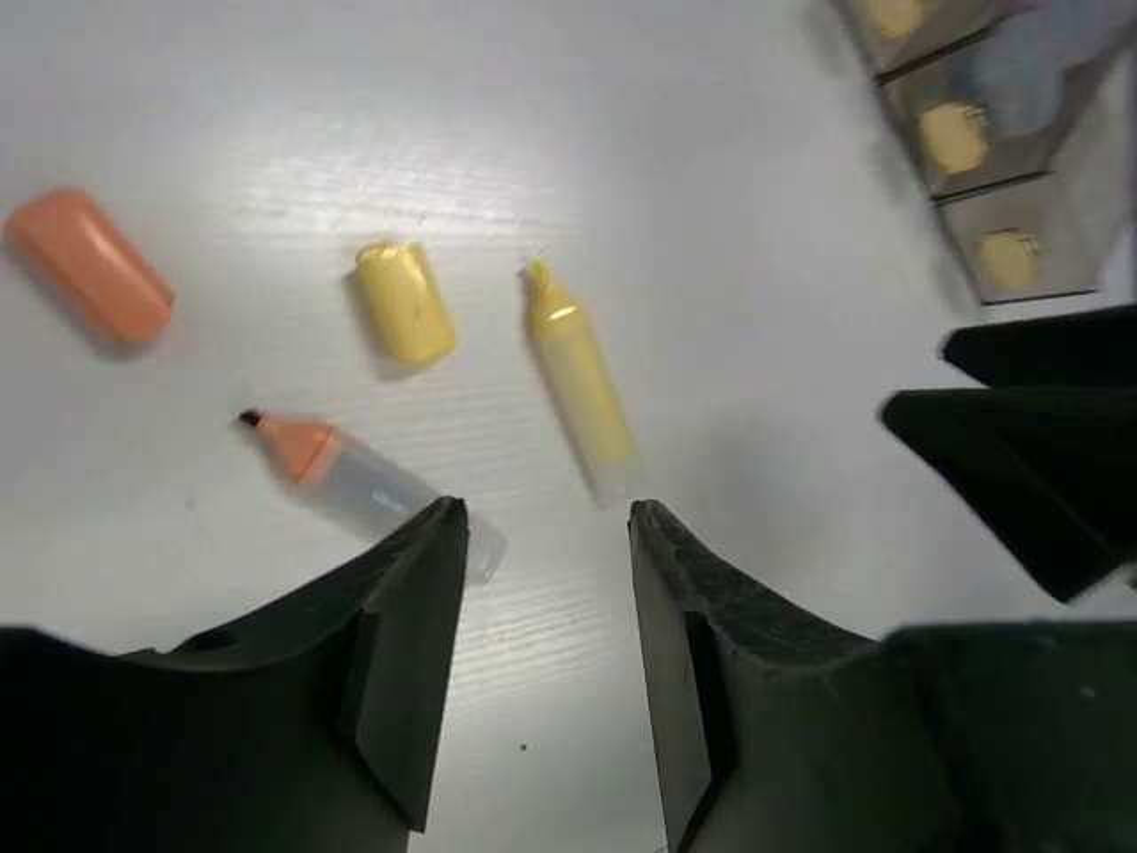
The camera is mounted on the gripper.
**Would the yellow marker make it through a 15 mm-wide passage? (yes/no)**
no

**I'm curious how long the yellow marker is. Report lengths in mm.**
approx. 100 mm

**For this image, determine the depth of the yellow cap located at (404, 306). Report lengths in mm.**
approx. 233 mm

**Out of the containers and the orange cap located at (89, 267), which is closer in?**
the orange cap

